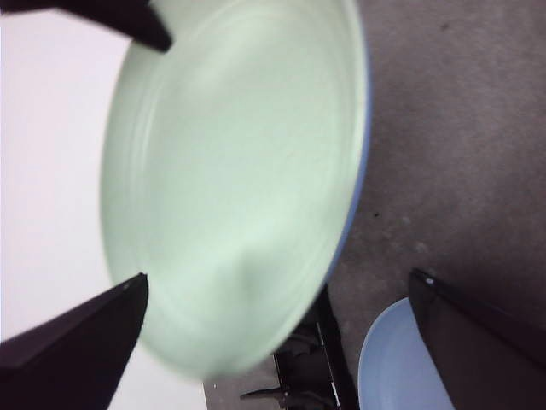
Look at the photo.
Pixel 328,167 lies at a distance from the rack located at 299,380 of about 35.7cm.
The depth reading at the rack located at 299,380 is 44.0cm.
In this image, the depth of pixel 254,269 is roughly 18.0cm.
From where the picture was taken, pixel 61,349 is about 8.6cm away.
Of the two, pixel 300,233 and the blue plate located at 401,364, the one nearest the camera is pixel 300,233.
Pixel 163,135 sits 23.7cm from the camera.
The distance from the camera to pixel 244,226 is 19.1cm.
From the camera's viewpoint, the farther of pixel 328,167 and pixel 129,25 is pixel 129,25.
